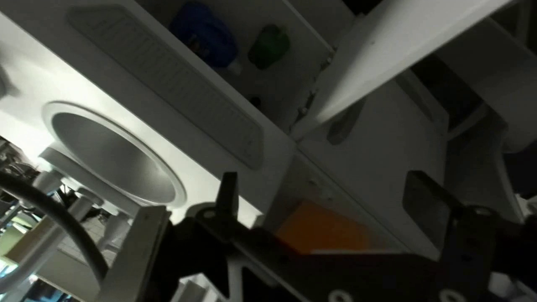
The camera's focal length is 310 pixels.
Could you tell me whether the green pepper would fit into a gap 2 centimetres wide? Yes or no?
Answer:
No
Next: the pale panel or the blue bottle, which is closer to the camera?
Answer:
The pale panel
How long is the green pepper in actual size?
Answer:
About 6.6 centimetres
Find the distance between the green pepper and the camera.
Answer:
About 42.5 centimetres
